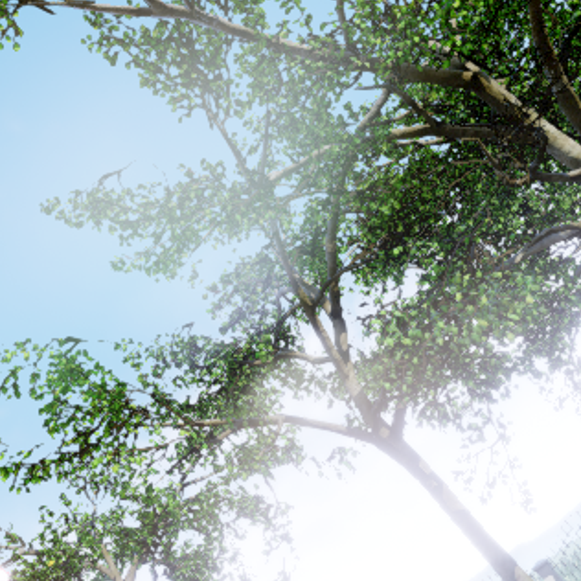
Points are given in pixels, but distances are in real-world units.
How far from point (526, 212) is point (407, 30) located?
35.1ft

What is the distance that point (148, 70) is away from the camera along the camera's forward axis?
43.2ft

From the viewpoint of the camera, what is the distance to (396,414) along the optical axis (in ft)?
55.0

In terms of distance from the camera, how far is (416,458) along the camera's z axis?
52.8ft

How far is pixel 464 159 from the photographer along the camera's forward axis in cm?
1704

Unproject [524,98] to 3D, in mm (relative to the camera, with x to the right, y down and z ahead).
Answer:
(5973, -4779, 15990)

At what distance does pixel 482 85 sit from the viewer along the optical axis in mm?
13630

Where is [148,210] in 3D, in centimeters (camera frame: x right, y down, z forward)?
(-381, -198, 1571)

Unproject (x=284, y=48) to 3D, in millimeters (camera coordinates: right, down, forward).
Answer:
(-187, -5158, 13510)

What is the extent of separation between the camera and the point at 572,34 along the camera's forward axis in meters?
11.8

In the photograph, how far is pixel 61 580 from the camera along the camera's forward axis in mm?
20107

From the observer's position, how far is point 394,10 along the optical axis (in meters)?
10.9

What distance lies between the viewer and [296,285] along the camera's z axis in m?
17.2
